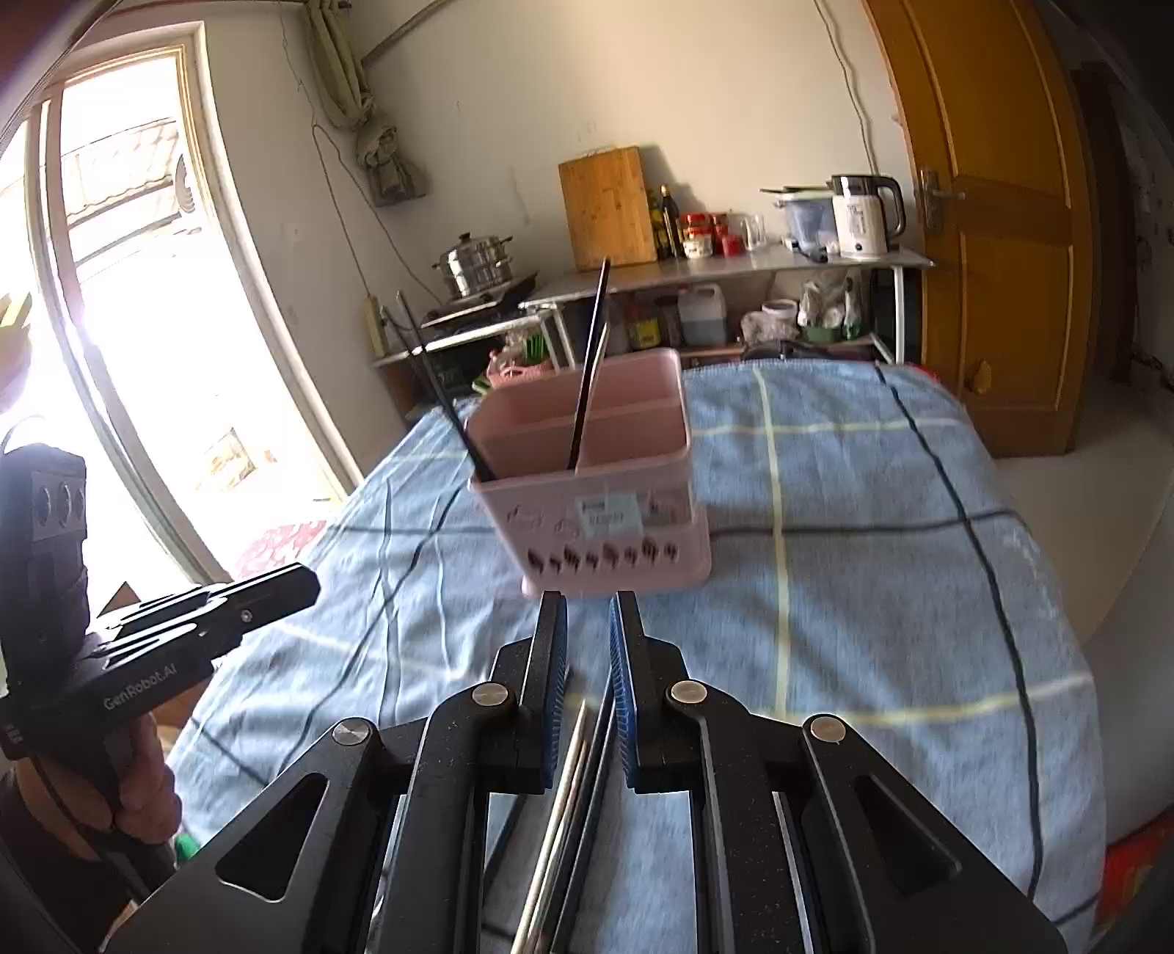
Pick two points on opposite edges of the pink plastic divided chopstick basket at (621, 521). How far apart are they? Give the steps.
Real size ≈ 13.7 cm
Edges: (480, 500), (691, 464)
Apparent size = √((691 - 480)² + (500 - 464)²) = 214 px
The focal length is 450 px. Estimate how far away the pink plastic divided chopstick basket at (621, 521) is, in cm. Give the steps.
Depth = focal length · real size / apparent size = 450 · 13.7 / 214 = 28.8 cm
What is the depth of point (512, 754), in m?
0.067
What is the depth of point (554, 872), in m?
0.173
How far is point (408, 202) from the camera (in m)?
1.523
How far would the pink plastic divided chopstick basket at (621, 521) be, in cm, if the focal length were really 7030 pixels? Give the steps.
Depth = focal length · real size / apparent size = 7030 · 13.7 / 214 = 450.1 cm
